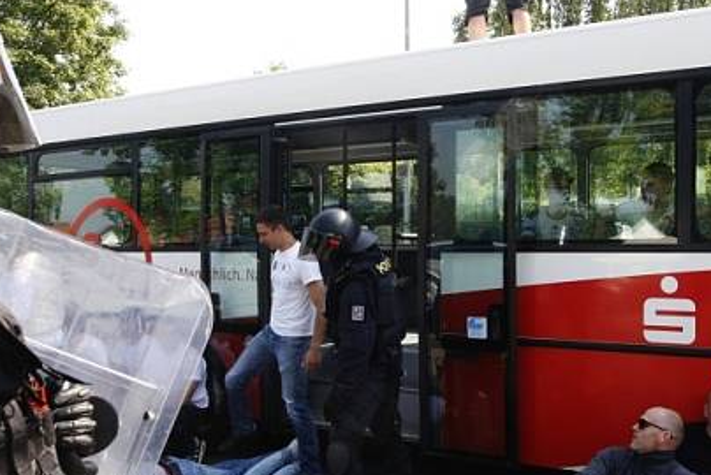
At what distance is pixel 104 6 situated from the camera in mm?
26032

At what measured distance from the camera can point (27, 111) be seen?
2159 mm

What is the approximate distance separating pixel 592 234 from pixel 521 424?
1.21 meters

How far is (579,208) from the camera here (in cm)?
532

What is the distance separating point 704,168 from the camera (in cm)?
490

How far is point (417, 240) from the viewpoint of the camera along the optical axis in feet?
19.5

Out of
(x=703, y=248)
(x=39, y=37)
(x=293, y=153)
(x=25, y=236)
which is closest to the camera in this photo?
(x=25, y=236)

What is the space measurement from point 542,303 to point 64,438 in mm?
3827

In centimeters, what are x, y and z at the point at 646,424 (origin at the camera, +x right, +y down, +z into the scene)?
(139, 90, 432)

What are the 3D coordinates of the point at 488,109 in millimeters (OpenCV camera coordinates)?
(819, -781, 5621)

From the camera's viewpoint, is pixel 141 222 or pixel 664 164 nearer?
pixel 664 164

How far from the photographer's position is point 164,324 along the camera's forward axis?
8.45 feet

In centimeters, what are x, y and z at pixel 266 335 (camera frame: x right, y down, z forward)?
(-63, 70, 654)

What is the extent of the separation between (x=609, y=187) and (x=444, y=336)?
1.40 m

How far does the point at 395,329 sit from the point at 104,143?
3.72 m

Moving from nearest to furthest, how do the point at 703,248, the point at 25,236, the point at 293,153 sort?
the point at 25,236 → the point at 703,248 → the point at 293,153

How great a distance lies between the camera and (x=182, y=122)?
24.1 feet

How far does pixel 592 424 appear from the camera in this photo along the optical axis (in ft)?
16.9

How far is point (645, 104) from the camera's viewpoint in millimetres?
5078

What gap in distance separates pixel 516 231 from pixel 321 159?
8.02 feet

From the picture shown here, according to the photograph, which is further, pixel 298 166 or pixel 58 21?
pixel 58 21

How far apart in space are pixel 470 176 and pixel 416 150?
1.47 feet

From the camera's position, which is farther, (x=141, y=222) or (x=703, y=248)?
(x=141, y=222)
